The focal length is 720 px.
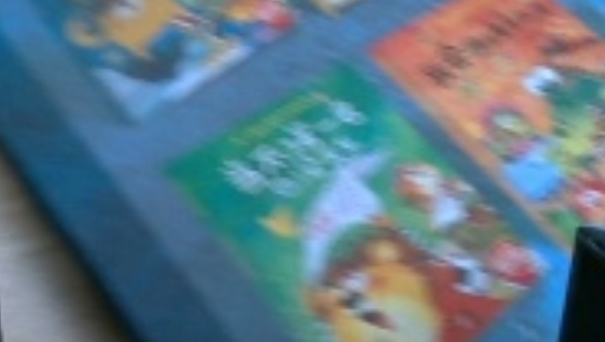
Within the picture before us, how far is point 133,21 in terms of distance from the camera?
131 millimetres

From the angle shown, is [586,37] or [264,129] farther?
[586,37]

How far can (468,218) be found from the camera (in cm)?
12.1

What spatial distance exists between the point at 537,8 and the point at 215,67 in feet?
0.215

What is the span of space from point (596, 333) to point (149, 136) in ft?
0.238

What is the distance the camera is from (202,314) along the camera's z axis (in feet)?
0.345

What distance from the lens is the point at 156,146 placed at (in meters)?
0.119

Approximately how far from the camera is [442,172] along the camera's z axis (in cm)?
12.5

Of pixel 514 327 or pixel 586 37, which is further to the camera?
pixel 586 37

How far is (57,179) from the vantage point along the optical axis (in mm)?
113

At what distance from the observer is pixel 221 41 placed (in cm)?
13.2

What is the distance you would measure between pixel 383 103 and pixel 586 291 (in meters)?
0.053

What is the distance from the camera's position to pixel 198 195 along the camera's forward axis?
0.115 metres

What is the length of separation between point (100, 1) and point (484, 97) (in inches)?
2.87

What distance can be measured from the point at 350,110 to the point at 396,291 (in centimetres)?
3.4

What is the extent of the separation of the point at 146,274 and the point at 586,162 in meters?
0.078

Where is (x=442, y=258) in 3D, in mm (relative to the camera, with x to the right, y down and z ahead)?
(22, 14, 116)

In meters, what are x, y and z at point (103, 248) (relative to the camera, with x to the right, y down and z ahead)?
(-0.031, 0.012, 0.108)

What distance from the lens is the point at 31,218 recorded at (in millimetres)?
124

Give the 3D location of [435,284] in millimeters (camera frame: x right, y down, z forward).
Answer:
(20, 18, 114)

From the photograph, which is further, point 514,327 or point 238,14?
point 238,14
